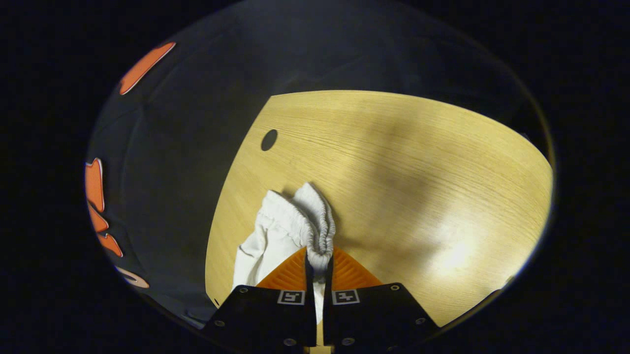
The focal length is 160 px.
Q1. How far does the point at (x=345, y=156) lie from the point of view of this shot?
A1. About 203 millimeters.

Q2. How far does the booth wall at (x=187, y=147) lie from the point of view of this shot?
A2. About 311 millimeters.

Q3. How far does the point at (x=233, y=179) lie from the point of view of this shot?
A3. About 398 millimeters.

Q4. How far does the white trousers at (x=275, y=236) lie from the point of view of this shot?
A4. About 200 millimeters.

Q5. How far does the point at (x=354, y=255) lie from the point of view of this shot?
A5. About 158 millimeters.

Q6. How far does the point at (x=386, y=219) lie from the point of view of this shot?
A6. About 151 millimeters.

